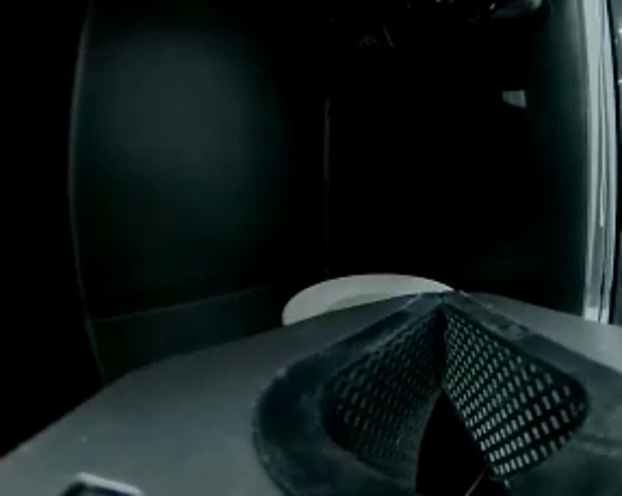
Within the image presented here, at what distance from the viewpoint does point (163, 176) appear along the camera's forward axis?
1.147ft

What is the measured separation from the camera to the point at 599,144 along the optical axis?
16.6 cm

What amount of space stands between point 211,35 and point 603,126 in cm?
39.6

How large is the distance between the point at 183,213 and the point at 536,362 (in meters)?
0.364

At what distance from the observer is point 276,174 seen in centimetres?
42.1

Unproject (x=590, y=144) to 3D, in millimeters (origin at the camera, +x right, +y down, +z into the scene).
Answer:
(196, -64, 168)

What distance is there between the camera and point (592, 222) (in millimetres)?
185

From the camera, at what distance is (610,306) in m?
0.192

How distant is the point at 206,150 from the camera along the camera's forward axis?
0.367 meters

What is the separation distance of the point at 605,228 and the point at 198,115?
1.319ft

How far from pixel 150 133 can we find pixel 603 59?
41.8 cm

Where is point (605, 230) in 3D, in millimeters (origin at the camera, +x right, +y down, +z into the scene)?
(211, 3, 180)

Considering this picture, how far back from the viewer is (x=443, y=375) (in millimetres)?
113

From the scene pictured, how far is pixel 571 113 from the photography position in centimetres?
16.9

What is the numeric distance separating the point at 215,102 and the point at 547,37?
34.0 cm

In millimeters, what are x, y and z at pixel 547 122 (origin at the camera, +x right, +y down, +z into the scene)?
(170, -86, 184)

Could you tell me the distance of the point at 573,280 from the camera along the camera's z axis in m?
0.206
